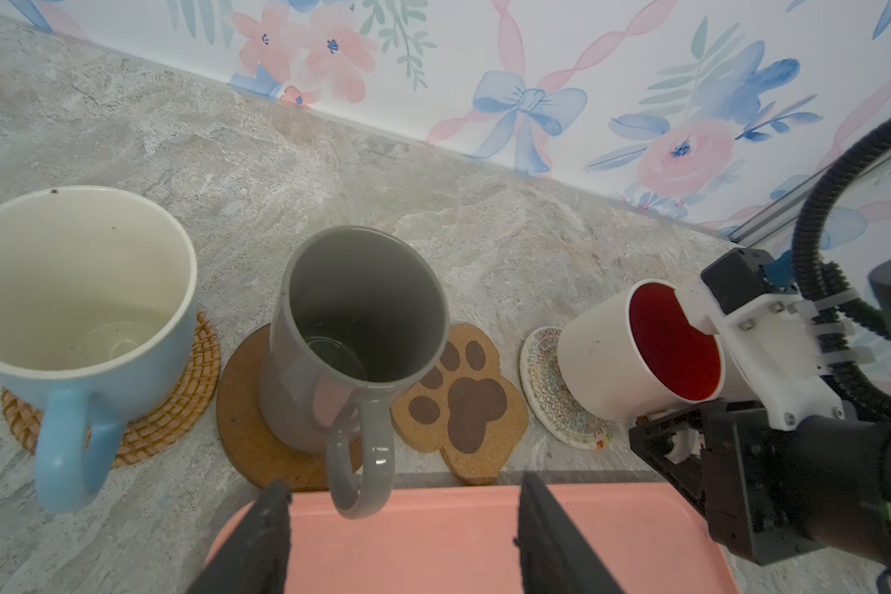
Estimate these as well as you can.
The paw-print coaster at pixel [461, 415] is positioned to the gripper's right.
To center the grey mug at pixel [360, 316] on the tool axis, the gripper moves 21 mm to the left and 56 mm down.
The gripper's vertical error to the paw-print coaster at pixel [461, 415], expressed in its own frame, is 145 mm down.
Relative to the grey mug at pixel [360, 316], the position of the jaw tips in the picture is lower.
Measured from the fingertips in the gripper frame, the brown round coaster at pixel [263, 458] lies 77 mm to the left, 114 mm down and 108 mm forward.
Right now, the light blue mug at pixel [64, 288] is 203 mm from the gripper tips.
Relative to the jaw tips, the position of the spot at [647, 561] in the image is lower.
